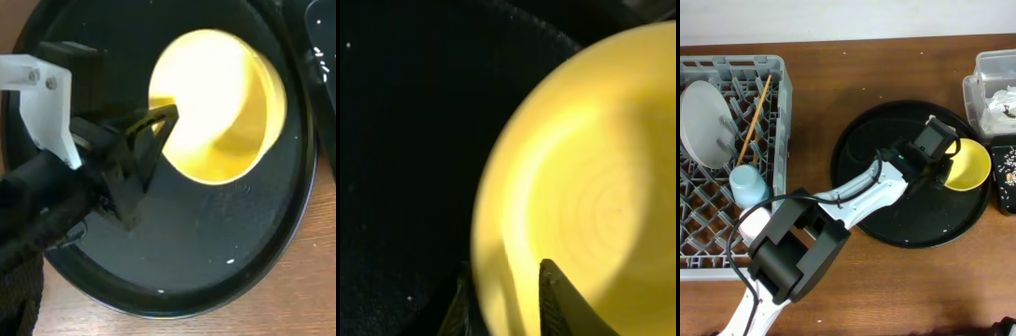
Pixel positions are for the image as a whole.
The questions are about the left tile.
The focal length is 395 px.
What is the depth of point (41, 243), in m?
0.241
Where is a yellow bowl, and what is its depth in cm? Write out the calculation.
Location: (221, 101)
Edge pixels: (164, 153), (262, 55)
Size in the image = √((262 - 164)² + (153 - 55)²) = 139 px
Physical size ≈ 11.6 cm
Depth = focal length · physical size / size in the image = 395 · 11.6 / 139 = 33.0 cm
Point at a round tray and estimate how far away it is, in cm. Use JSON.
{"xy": [227, 254], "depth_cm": 36.2}
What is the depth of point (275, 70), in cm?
32.6
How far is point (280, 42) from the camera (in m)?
0.331
